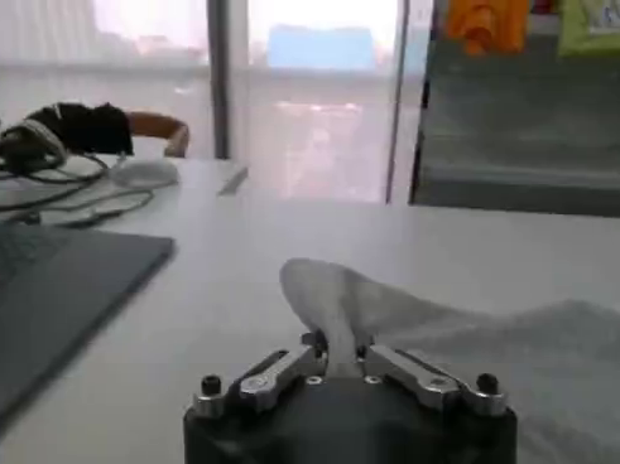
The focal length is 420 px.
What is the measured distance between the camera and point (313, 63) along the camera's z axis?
1.615m

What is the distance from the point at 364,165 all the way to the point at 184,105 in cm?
79.2

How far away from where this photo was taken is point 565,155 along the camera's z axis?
124.2 centimetres

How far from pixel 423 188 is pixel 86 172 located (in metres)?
1.125

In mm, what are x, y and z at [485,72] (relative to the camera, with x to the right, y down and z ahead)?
(572, -520, 1355)

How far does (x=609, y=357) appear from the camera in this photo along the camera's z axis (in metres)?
0.281

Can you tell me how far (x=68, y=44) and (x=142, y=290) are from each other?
181.2cm

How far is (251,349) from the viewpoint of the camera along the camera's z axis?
29.2 centimetres

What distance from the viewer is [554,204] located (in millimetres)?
1465

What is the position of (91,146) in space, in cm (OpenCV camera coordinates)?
(-79.8, -31.1, 151.9)

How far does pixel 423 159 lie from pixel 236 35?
37.21 inches

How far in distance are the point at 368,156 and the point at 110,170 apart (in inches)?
47.01

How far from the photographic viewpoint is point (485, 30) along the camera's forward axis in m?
0.967

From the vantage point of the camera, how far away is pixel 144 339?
11.68 inches

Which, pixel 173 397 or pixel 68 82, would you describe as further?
pixel 68 82

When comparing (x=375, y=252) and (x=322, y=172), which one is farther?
(x=322, y=172)

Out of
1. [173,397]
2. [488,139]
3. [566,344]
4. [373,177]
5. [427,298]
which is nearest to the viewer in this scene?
[173,397]

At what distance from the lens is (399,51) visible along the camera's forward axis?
5.054ft

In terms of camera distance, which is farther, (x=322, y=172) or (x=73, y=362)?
(x=322, y=172)

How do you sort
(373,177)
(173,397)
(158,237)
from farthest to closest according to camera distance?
1. (373,177)
2. (158,237)
3. (173,397)

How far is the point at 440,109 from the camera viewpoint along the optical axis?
1412mm

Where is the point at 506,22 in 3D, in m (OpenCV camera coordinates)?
(0.458, -0.488, 0.966)

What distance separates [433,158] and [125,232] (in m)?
0.911
